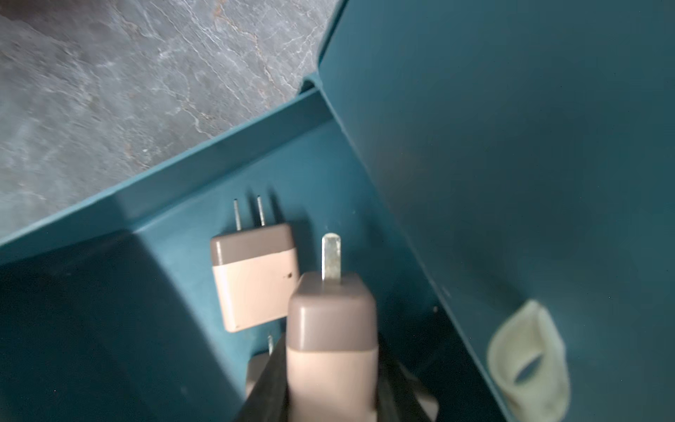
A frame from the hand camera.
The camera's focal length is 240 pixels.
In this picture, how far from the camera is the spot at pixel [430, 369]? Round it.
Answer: Roughly 17 cm.
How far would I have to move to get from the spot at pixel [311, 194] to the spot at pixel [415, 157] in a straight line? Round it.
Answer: Roughly 9 cm.
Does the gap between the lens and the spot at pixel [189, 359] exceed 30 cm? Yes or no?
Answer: No.
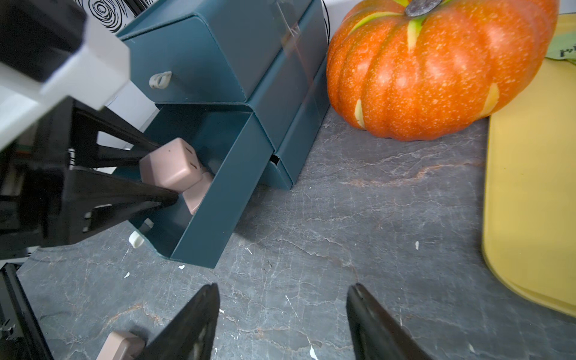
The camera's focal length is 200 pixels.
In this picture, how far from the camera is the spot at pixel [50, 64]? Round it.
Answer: Roughly 9 cm.
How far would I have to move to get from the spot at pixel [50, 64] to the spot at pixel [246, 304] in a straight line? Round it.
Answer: Roughly 26 cm.
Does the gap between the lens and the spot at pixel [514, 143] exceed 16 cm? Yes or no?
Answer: Yes.
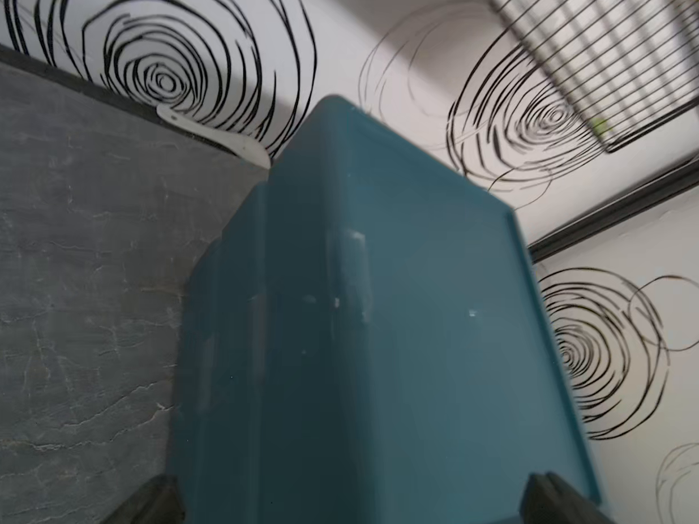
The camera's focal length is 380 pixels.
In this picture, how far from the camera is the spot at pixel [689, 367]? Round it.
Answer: Roughly 62 cm.
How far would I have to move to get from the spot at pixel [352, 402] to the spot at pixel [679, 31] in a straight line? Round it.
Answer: Roughly 28 cm.
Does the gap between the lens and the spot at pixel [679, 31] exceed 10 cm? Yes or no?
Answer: Yes.
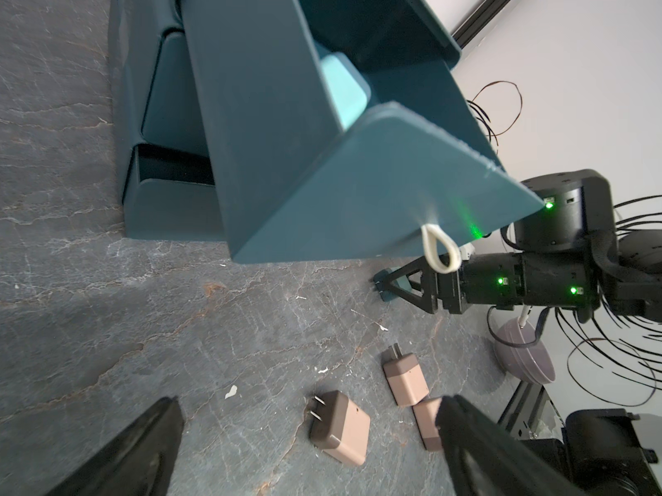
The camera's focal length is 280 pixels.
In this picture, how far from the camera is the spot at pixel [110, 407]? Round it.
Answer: Roughly 16 cm.
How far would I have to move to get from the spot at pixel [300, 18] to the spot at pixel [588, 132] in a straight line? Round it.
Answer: Roughly 77 cm.
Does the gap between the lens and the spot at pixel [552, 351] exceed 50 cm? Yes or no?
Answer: Yes.
